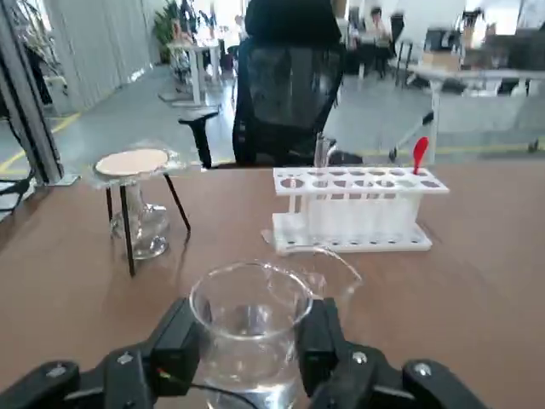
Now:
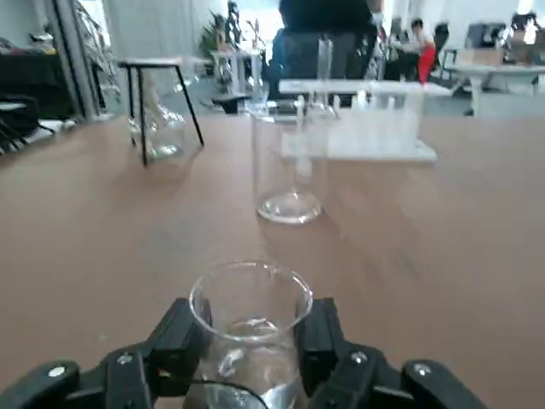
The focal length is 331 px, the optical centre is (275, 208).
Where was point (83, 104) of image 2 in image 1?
[43, 167]
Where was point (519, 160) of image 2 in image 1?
[505, 241]
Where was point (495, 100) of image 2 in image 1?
[453, 104]
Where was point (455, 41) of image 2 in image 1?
[410, 33]
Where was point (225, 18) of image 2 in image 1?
[179, 5]
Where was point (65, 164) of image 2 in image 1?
[39, 277]
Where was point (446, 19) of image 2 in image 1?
[401, 9]
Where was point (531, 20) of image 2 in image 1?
[479, 16]
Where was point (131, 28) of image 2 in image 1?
[75, 14]
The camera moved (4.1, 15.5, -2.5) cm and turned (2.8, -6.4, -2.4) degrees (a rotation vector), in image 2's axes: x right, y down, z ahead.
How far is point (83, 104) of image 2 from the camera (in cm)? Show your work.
Same point in image 1: (43, 167)
Lens distortion: small
Without the rotation = (43, 167) rotated by (-2.8, 6.4, 2.4) degrees = (97, 177)
Shift in y = 177 − 104 = 73 px
Pixels from centre = 177 − 208 = -31 px
Depth = (focal length × move down − pixels from centre × move ahead) ÷ shift = (331 × 15.5 − (-31) × (-2.5)) ÷ 73 = (5130.5 − 77.5) ÷ 73 = 5053 ÷ 73 = 69.2 cm
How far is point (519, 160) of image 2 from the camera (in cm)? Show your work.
Same point in image 1: (505, 241)
Lens distortion: small
Without the rotation = (505, 241) rotated by (-2.8, 6.4, 2.4) degrees = (565, 273)
Shift in y = 273 − 160 = 113 px
Pixels from centre = 273 − 208 = 65 px
Depth = (focal length × move down − pixels from centre × move ahead) ÷ shift = (331 × 15.5 − 65 × (-2.5)) ÷ 113 = (5130.5 − (-162.5)) ÷ 113 = 5293 ÷ 113 = 46.8 cm
